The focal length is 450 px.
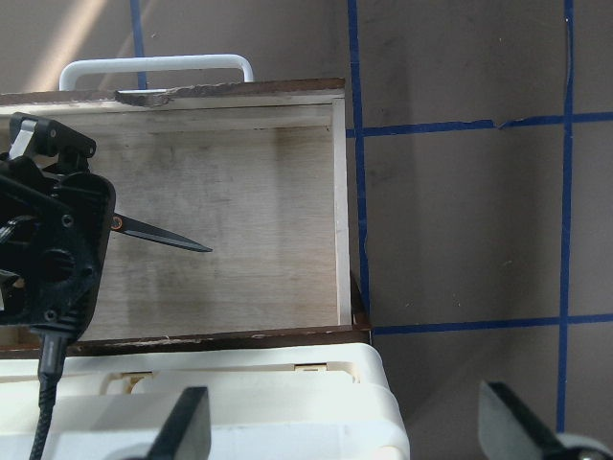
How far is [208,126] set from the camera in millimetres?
386

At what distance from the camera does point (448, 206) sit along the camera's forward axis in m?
0.51

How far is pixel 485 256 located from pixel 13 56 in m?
0.58

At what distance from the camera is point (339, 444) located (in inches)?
8.83

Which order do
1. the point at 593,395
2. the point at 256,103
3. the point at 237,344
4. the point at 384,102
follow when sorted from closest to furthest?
the point at 237,344 → the point at 256,103 → the point at 384,102 → the point at 593,395

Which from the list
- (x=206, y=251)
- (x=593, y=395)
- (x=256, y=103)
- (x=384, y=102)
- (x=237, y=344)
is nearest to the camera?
(x=237, y=344)

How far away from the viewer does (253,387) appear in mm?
267

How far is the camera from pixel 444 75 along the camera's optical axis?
48.6 cm

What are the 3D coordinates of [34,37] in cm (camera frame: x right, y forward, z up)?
(-30.6, 49.4, 21.7)

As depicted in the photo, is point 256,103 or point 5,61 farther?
point 5,61

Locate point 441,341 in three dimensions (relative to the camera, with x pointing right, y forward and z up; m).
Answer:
(0.160, 0.533, -0.132)

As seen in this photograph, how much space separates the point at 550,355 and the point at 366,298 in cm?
23.2

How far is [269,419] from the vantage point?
0.23 meters

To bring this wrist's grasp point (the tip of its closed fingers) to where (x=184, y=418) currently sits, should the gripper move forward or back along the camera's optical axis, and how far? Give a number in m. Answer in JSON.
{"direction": "back", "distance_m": 0.038}

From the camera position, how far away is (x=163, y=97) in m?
0.35

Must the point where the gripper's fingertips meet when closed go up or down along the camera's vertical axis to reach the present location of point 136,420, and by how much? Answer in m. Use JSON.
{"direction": "down", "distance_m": 0.045}

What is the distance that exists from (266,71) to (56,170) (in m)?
0.27

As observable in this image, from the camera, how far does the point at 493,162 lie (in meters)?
0.50

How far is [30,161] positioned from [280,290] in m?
0.22

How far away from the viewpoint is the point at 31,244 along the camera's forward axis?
232 mm

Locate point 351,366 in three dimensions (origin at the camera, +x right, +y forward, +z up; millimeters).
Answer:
(28, 289, -87)

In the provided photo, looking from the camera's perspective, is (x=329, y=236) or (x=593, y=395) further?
(x=593, y=395)

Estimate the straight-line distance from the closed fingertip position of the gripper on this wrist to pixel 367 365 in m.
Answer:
0.13

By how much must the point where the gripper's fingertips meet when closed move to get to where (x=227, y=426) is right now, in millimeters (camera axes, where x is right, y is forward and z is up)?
(-53, 67, -42)

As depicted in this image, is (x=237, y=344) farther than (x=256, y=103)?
No

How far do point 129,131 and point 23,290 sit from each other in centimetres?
20.5

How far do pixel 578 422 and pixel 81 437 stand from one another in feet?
1.85
